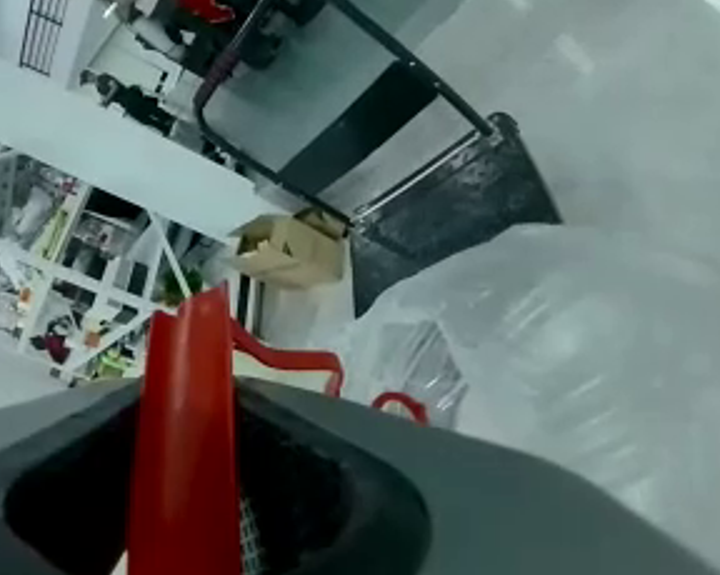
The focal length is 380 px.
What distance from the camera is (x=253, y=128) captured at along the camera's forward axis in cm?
202.8

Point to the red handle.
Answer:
[188,483]

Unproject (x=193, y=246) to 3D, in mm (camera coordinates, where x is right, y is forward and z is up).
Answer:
(-918, 1999, 211)

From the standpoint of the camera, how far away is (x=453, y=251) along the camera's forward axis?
1.001 metres

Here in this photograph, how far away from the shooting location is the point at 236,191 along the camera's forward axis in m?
1.592

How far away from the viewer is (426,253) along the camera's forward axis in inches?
41.68

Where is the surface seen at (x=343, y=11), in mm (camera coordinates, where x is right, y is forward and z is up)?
(10, 649, 535)

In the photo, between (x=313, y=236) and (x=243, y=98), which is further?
(x=243, y=98)

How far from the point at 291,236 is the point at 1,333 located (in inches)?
219.59

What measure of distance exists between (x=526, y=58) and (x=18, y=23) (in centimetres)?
889.7

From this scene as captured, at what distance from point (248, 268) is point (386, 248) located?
67.7 centimetres

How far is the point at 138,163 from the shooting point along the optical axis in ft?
4.192

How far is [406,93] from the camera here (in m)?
0.820

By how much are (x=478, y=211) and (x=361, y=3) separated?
1207mm

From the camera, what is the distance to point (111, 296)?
48.10 inches

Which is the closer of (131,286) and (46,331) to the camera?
(131,286)

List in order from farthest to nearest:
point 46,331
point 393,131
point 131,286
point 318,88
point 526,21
1. point 46,331
2. point 318,88
3. point 131,286
4. point 526,21
5. point 393,131

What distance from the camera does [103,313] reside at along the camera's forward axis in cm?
134.5
